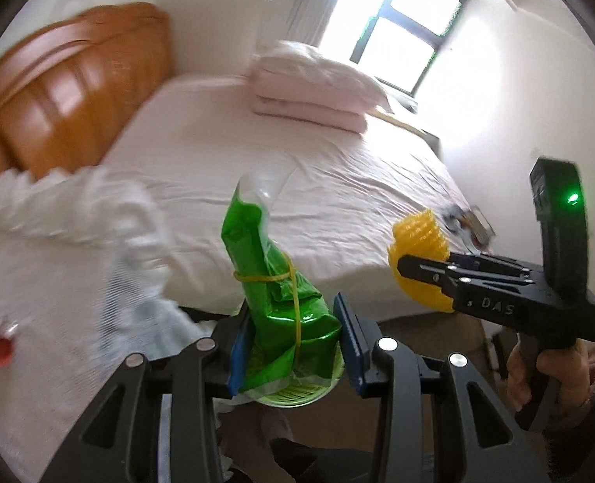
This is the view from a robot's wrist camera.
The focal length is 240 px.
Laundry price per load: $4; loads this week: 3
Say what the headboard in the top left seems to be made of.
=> It seems to be made of polished brown wood.
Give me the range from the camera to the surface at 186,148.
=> roughly 76.6 cm
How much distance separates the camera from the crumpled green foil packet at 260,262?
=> roughly 9.5 cm
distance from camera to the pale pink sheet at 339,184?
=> roughly 88.4 cm
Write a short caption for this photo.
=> Two hand-held grippers are used in a bedroom, each with an item at its jaws.
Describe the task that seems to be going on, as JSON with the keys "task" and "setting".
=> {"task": "picking up and moving small items with hand-held grippers", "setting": "bedroom"}
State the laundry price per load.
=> $4 per load
